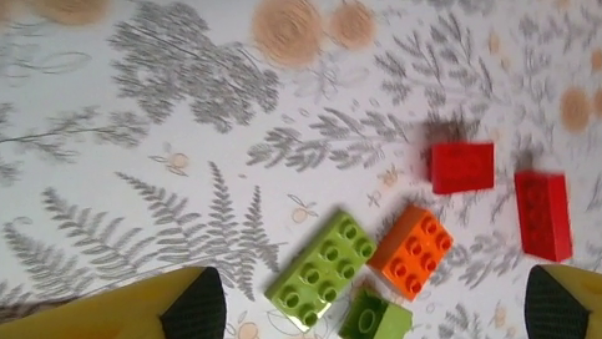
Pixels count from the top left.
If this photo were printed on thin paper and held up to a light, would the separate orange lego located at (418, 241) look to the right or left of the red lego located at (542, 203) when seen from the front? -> left
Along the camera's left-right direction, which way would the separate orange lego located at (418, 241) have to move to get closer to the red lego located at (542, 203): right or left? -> right
